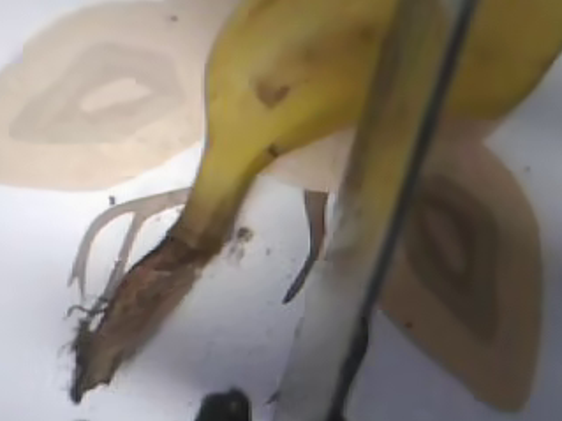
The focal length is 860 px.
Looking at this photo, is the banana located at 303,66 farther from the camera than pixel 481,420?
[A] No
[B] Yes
A
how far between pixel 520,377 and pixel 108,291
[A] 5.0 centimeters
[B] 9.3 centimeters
B
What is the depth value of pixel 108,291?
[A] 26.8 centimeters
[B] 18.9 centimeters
B
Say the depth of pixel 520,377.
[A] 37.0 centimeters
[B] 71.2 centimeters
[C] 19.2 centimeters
C
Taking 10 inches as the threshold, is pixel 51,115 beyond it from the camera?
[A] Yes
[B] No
B
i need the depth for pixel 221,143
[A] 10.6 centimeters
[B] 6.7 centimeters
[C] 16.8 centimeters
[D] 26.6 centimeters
C
